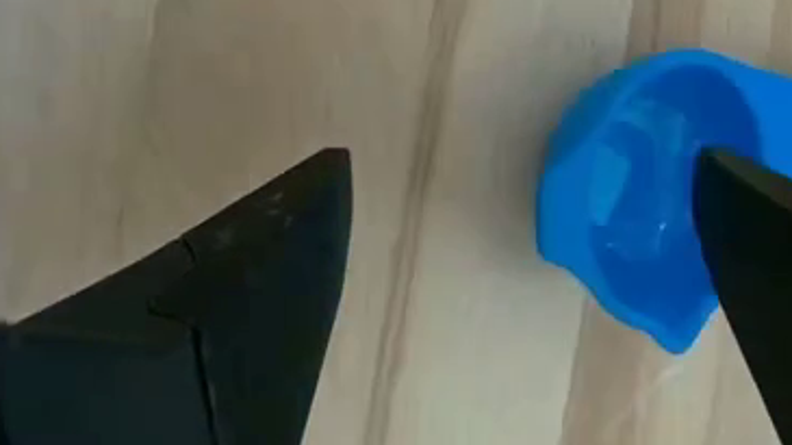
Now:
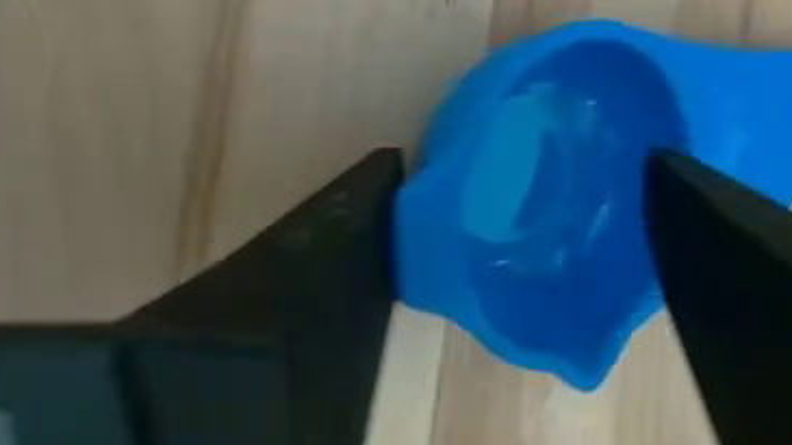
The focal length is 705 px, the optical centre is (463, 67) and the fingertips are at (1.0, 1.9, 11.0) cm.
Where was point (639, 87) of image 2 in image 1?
[724, 107]
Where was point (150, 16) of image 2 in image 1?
[391, 59]
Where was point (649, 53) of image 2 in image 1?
[733, 78]
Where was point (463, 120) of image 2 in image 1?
[588, 125]
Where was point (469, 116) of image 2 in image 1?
[592, 122]
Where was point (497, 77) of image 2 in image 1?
[615, 92]
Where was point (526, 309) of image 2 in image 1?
[631, 280]
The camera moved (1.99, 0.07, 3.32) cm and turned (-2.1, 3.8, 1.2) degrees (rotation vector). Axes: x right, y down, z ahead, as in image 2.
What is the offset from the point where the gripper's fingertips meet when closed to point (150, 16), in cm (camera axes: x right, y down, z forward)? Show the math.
In image 1: (391, 59)
Lens distortion: small
With the camera's turn undone = (391, 59) rotated by (2.1, -3.8, -1.2) degrees = (343, 35)
Parallax in x = 343 - 150 = 193 px
Pixels from centre = 343 - 463 = -120 px
Depth = (focal length * move right - pixels from centre * move ahead) / parallax = (705 * 1.99 - (-120) * 3.32) / 193 = (1402.95 - (-398.4)) / 193 = 1801.35 / 193 = 9.3 cm
Right of the camera = (x - centre x) * depth / focal length = (150 - 463) * 9.3 / 705 = -4.1 cm
Down from the camera = (y - centre y) * depth / focal length = (16 - 67) * 9.3 / 705 = -0.7 cm
Offset = (right, down, depth) - fingertips = (-4.1, -0.7, 9.3) - (1.0, 1.9, 11.0) = (-5.1, -2.6, -1.7) cm
Between the fingers? no
